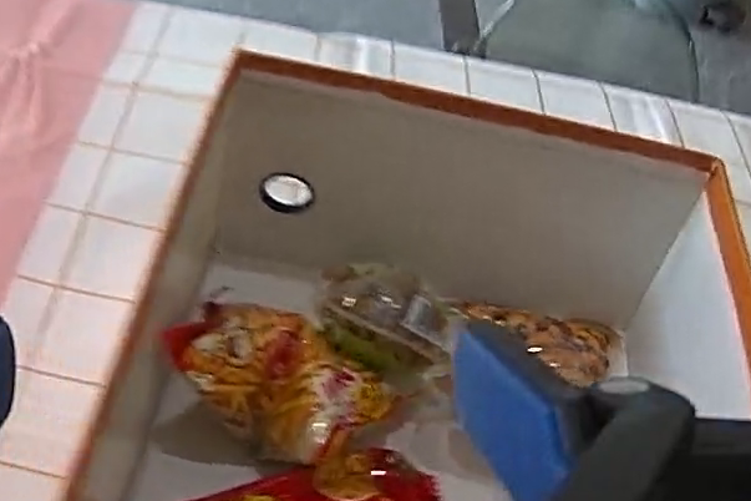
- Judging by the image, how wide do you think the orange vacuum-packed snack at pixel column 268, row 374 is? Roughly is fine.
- 5cm
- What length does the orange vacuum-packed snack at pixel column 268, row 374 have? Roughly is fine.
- 7cm
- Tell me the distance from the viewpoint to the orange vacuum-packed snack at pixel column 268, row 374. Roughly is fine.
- 33cm
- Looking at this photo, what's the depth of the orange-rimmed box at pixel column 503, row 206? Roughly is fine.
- 38cm
